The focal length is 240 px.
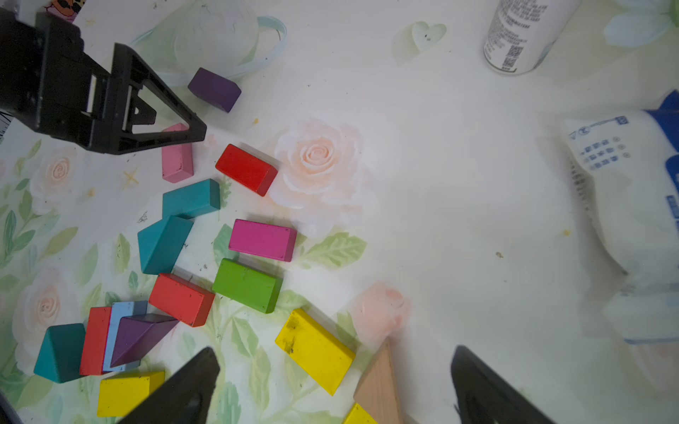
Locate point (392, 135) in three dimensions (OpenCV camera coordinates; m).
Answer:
(0.056, -0.076, 0.225)

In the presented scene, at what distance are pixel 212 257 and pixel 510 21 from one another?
0.31 m

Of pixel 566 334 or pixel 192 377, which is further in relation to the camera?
pixel 566 334

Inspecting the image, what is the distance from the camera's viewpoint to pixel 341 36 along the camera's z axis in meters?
0.26

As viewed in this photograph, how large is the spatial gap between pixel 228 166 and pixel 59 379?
0.25 m

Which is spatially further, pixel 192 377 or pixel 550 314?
pixel 550 314

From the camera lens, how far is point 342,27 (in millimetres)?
265

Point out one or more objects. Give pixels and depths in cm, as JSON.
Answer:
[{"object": "purple triangle", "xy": [140, 337], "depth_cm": 21.5}]

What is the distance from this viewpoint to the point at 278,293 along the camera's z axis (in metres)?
0.22

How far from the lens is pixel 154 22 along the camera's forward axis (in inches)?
13.72

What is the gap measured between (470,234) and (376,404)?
5.36 inches

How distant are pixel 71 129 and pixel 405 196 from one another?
0.25 m

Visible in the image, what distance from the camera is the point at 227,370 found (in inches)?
8.52

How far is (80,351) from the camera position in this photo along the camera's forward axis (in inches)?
9.85

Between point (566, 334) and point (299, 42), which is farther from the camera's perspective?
point (299, 42)

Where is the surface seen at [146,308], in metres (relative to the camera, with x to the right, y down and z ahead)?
(-0.197, 0.086, 0.251)

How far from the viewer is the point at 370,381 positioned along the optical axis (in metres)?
0.16

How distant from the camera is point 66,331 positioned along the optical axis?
0.25 metres
